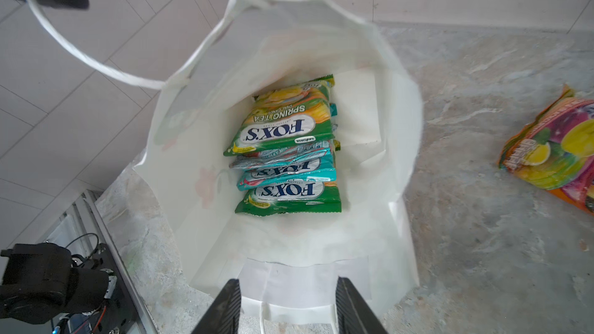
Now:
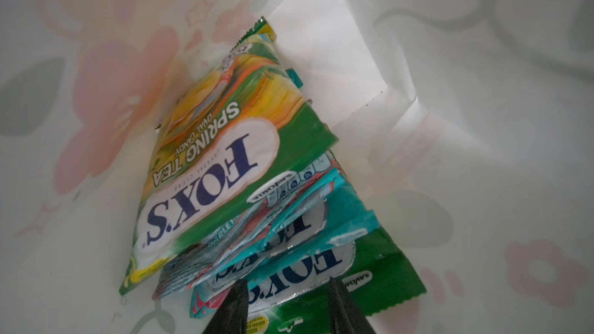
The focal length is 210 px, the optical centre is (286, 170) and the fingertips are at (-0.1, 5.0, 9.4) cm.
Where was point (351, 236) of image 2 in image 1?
[322, 179]
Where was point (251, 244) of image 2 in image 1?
[284, 161]
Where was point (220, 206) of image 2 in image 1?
[283, 138]
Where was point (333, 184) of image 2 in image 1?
[325, 153]
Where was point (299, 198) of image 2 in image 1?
[311, 153]
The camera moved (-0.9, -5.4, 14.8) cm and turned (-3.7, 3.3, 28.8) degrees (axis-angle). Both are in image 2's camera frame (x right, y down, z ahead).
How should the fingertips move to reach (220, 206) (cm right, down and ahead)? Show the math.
In image 1: (283, 138)
Lens distortion: small, but non-square pixels can throw off triangulation
Estimated depth ≈ 10.2 cm
Right of the camera = (x − centre x) × depth / focal length = (220 − 286) × 10.2 / 210 = -3.2 cm
Down from the camera = (y − centre y) × depth / focal length = (206 − 170) × 10.2 / 210 = 1.7 cm
From the fingertips = (right, down, depth) − fingertips = (-3.2, 1.7, 10.2) − (-0.1, 5.0, 9.4) = (-3.1, -3.3, 0.8) cm
Between the fingers? no
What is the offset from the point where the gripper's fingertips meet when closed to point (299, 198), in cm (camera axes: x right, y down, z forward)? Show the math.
In image 1: (311, 153)
Lens distortion: small, but non-square pixels can throw off triangulation
Estimated depth ≈ 11.0 cm
Right of the camera = (x − centre x) × depth / focal length = (299 − 286) × 11.0 / 210 = 0.7 cm
Down from the camera = (y − centre y) × depth / focal length = (198 − 170) × 11.0 / 210 = 1.5 cm
From the fingertips = (right, down, depth) − fingertips = (0.7, 1.5, 11.0) − (-0.1, 5.0, 9.4) = (0.8, -3.5, 1.6) cm
Between the fingers? no
